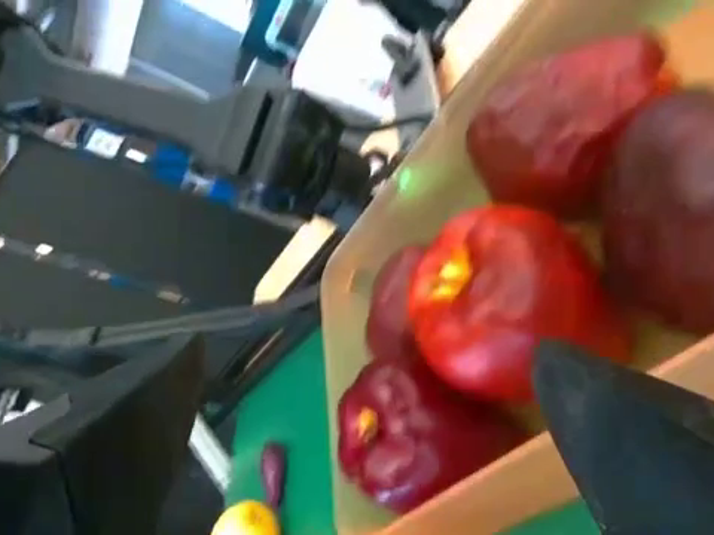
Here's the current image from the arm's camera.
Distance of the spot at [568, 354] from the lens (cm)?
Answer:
It's 9.8 cm away.
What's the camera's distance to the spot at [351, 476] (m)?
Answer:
About 0.213 m.
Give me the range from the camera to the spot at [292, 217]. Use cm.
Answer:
Approximately 36.4 cm.
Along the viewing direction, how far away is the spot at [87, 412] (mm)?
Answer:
64 mm from the camera.
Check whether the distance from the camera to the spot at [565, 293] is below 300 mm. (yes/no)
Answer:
Yes
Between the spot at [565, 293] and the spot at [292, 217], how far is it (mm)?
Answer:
It comes to 240 mm.
